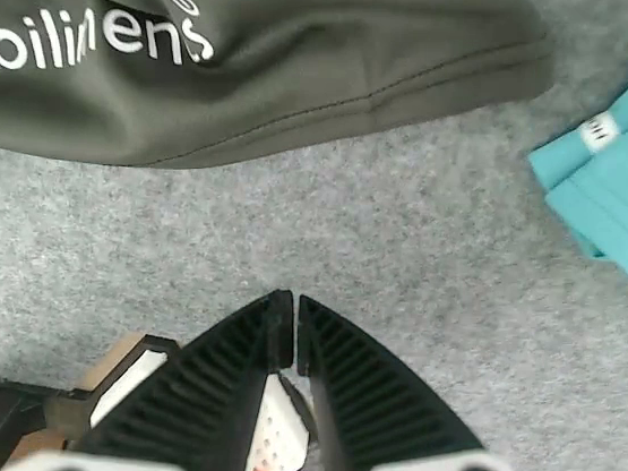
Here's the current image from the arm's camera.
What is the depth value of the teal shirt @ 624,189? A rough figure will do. That's 0.16 m.
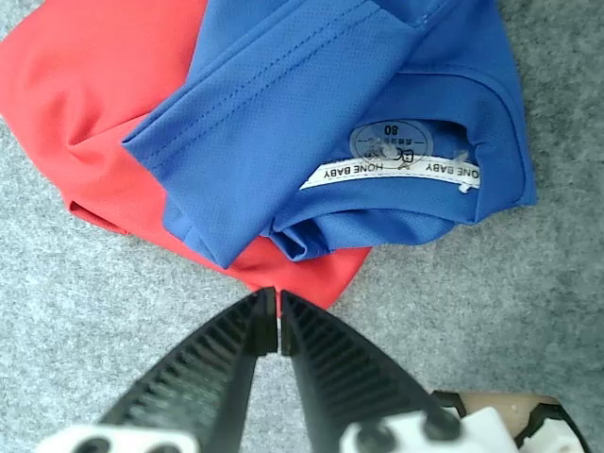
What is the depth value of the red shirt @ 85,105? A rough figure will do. That's 0.19 m.
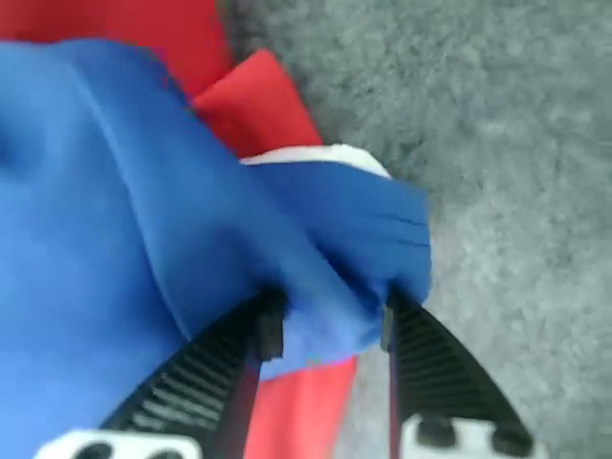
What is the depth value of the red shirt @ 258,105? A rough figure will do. That's 0.11 m.
